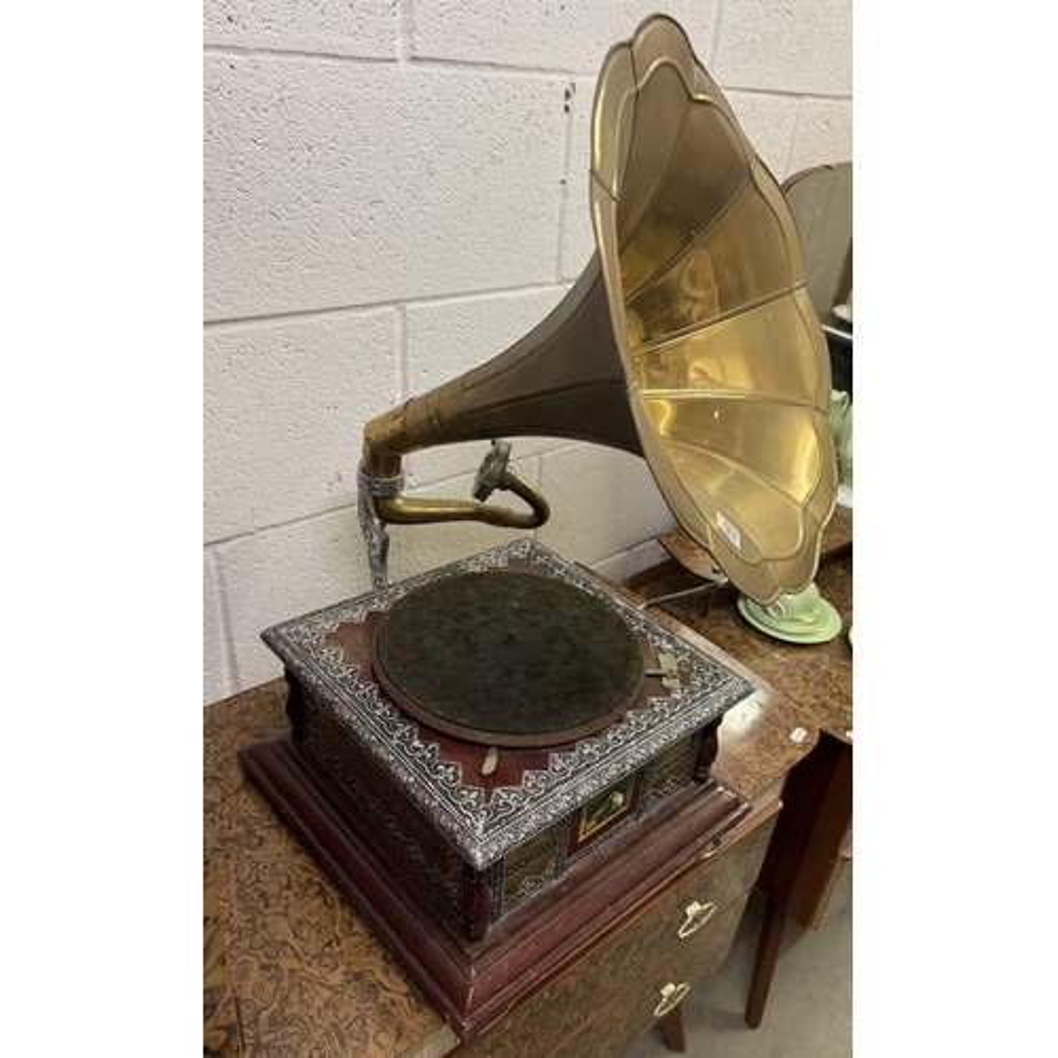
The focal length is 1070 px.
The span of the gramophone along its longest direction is 33.0 inches.
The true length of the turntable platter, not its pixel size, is 9.8 inches.
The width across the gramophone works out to 15.7 inches.
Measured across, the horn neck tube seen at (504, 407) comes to 5.5 inches.
